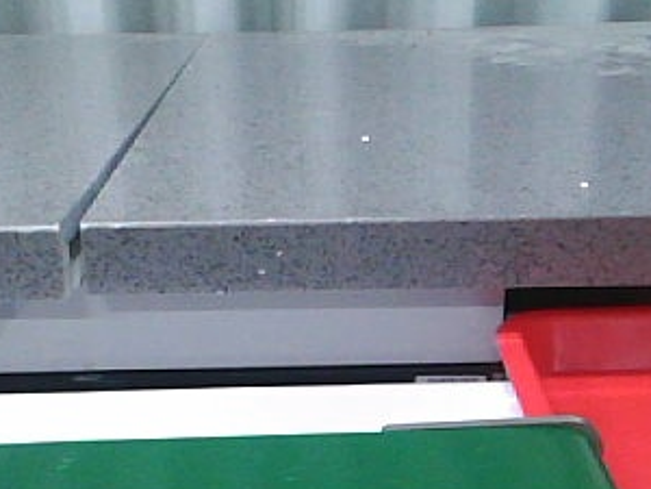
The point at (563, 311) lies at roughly 22 inches from the camera.
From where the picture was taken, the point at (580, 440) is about 15 inches away.
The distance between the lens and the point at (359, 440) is 15 inches.
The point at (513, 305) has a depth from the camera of 22 inches.
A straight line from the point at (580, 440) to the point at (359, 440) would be 3 inches long.
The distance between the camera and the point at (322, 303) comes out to 22 inches.
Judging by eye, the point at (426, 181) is 23 inches from the camera.
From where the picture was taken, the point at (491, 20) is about 43 inches away.
